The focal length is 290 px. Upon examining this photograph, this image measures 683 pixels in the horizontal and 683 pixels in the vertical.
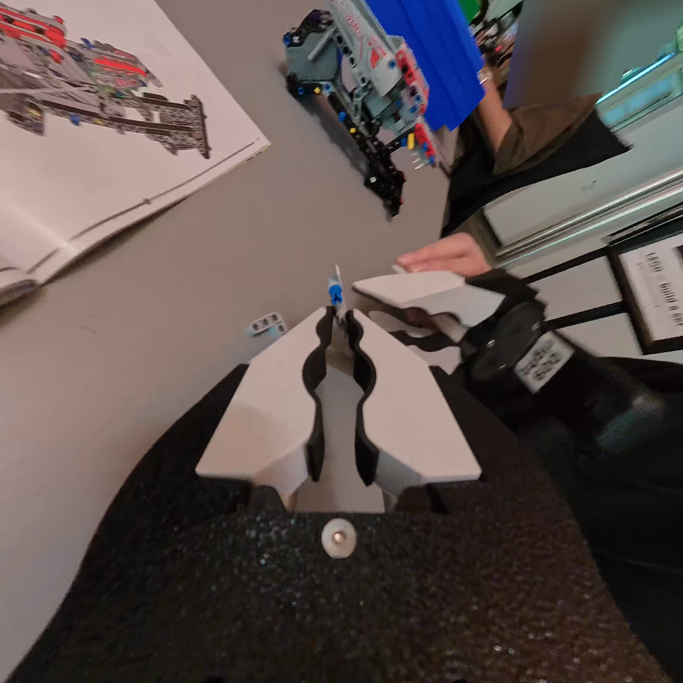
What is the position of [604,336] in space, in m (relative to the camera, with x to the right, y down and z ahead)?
(2.153, -0.042, 2.342)

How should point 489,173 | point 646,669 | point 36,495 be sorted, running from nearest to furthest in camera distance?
point 646,669
point 36,495
point 489,173

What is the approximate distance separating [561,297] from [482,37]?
2725 mm

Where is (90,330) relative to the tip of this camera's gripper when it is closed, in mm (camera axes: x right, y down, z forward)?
(-109, 10, -28)

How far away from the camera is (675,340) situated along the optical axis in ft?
1.644

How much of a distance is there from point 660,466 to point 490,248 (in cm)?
401.1

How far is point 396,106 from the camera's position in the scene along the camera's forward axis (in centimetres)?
29.1

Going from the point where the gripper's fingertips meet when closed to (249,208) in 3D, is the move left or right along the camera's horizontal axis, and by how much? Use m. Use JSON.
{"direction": "left", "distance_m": 0.065}

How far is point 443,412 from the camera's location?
3.14 inches

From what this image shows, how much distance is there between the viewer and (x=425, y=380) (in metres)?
0.090

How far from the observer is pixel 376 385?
8.9cm

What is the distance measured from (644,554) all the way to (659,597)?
0.024 m

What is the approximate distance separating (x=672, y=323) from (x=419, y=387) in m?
0.709

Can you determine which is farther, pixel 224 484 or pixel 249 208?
pixel 249 208

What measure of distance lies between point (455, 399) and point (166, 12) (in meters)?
0.309

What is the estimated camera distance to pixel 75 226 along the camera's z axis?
122 mm

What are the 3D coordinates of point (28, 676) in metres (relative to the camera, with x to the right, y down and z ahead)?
(-0.042, 0.045, 0.039)

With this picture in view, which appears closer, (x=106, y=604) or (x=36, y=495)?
(x=106, y=604)

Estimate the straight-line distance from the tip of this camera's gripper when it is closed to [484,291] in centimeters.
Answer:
9.3

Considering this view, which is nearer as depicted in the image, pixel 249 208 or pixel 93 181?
pixel 93 181

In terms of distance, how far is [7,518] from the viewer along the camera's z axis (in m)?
0.097

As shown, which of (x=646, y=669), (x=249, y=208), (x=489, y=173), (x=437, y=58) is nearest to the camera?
(x=646, y=669)

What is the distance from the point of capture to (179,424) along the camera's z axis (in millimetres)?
76

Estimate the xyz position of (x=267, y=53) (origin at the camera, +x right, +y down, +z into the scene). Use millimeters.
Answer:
(-69, -266, 265)

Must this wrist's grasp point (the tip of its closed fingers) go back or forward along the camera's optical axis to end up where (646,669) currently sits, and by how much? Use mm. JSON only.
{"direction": "back", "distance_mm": 113}

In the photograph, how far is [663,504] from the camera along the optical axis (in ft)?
0.699

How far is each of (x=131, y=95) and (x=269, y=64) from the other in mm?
158
